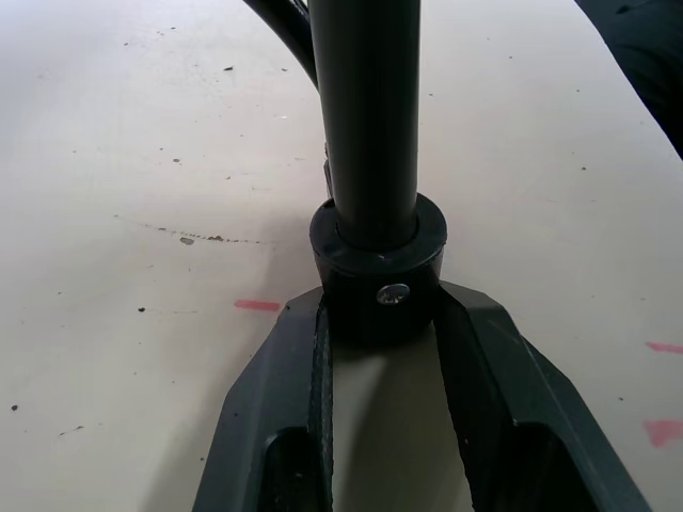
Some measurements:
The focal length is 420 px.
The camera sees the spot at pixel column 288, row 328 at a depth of 0.076 m.
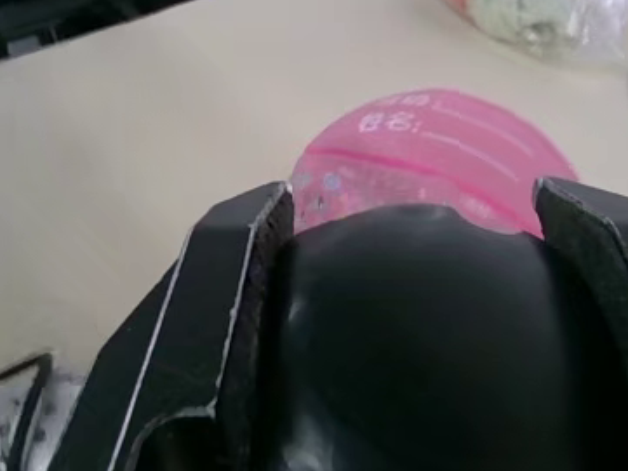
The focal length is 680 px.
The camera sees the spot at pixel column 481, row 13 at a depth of 0.679 m.
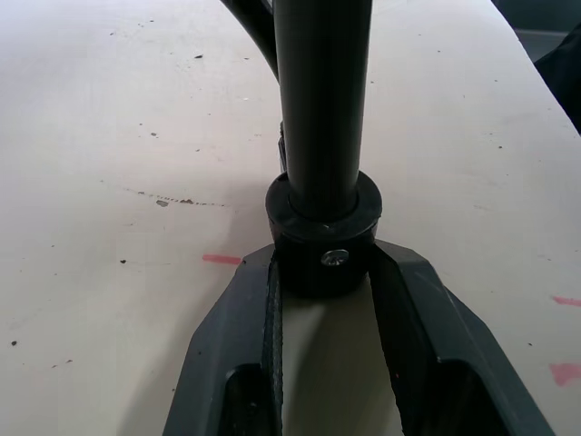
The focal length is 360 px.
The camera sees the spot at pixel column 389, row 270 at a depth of 0.078 m.
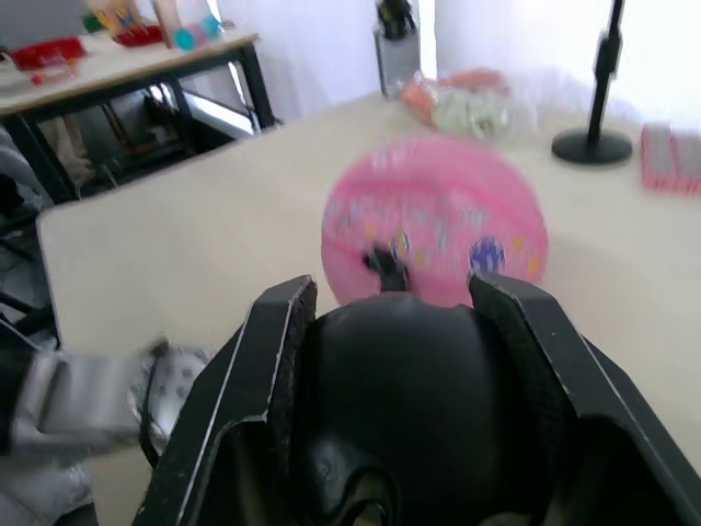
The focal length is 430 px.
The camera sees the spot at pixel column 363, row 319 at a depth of 0.077 m.
